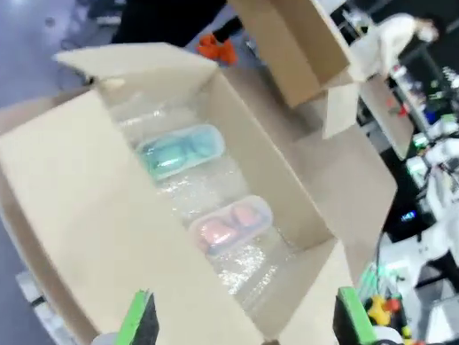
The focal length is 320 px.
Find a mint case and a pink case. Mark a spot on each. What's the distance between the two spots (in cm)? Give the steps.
Mint case: pixel (181, 152), depth ≈ 46.0 cm
Pink case: pixel (229, 226), depth ≈ 49.5 cm
Offset in the image plane ≈ 13.0 cm
Depth offset = 49.5 − 46.0 = 3.5 cm
Total distance = √(offset in the image plane² + depth offset²) = √(13.0² + 3.5²) = 13.5 cm
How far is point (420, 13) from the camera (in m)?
3.31
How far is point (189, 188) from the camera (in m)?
0.48
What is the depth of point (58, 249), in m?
0.26
